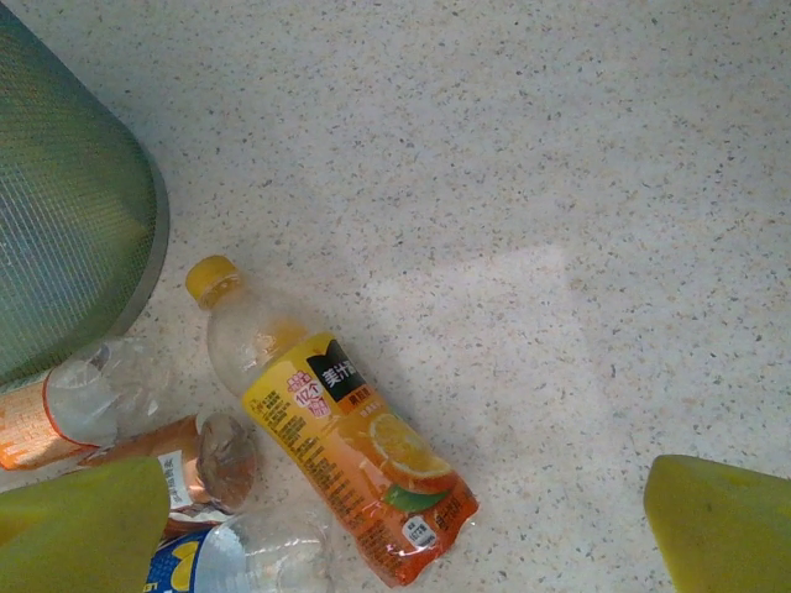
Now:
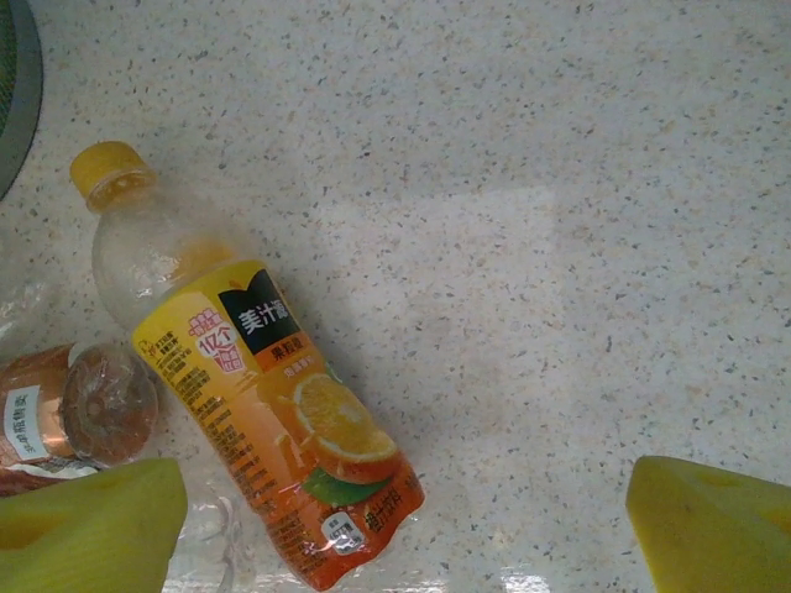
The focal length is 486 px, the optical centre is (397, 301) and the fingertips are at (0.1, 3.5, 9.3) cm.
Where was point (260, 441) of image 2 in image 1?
[347, 468]
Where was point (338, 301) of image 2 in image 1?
[390, 359]
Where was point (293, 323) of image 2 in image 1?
[360, 377]
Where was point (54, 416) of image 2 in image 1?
[195, 472]
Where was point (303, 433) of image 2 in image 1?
[380, 458]
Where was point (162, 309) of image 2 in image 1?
[266, 374]
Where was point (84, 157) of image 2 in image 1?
[195, 271]
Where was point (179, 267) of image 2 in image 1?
[276, 342]
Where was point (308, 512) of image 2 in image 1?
[390, 519]
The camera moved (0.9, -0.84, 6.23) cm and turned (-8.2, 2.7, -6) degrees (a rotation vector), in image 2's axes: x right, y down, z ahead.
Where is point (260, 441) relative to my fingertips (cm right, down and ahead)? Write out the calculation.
Match in image 1: (347, 468)
Lens distortion: small
With the camera's turn undone = (347, 468) rotated by (8.2, -2.7, 6) degrees = (313, 387)
Disparity in y = 387 − 441 = -54 px
Pixels from centre = 387 − 301 = 86 px
Depth = (focal length × move down − pixels from centre × move ahead) ÷ disparity = (486 × (-0.84) − 86 × 6.23) ÷ (-54) = (-408.24 − 535.78) ÷ (-54) = -944.02 ÷ (-54) = 17.5 cm
Right of the camera = (x − centre x) × depth ÷ focal length = (260 − 397) × 17.5 ÷ 486 = -4.9 cm
Down from the camera = (y − centre y) × depth ÷ focal length = (441 − 301) × 17.5 ÷ 486 = 5.0 cm
Offset = (right, down, depth) − fingertips = (-4.9, 5.0, 17.5) − (0.1, 3.5, 9.3) = (-5.0, 1.5, 8.2) cm
Between the fingers? no
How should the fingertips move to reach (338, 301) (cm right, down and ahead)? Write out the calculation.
Match in image 1: (390, 359)
Lens distortion: small
With the camera's turn undone = (390, 359) rotated by (8.2, -2.7, 6) degrees = (365, 287)
Disparity in x = 365 − 338 = 27 px
Pixels from centre = 365 − 397 = -32 px
Depth = (focal length × move right − pixels from centre × move ahead) ÷ disparity = (486 × 0.9 − (-32) × 6.23) ÷ 27 = (437.4 − (-199.36)) ÷ 27 = 636.76 ÷ 27 = 23.6 cm
Right of the camera = (x − centre x) × depth ÷ focal length = (338 − 397) × 23.6 ÷ 486 = -2.9 cm
Down from the camera = (y − centre y) × depth ÷ focal length = (301 − 301) × 23.6 ÷ 486 = 0.0 cm
Offset = (right, down, depth) − fingertips = (-2.9, 0.0, 23.6) − (0.1, 3.5, 9.3) = (-3.0, -3.5, 14.3) cm
Between the fingers? no
